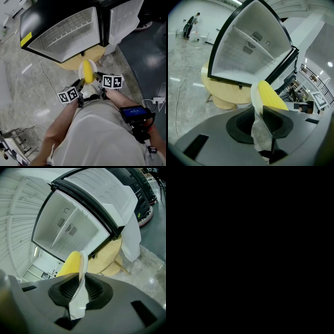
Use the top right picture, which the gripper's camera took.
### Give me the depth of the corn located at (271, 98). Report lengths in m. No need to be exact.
0.12 m from the camera.

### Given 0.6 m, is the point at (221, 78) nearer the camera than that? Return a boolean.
True

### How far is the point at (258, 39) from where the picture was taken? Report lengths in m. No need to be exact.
The camera is 0.33 m from the point at (258, 39).

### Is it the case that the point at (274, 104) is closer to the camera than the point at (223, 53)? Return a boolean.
True

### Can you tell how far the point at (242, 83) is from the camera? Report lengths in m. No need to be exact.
It's about 0.36 m away.

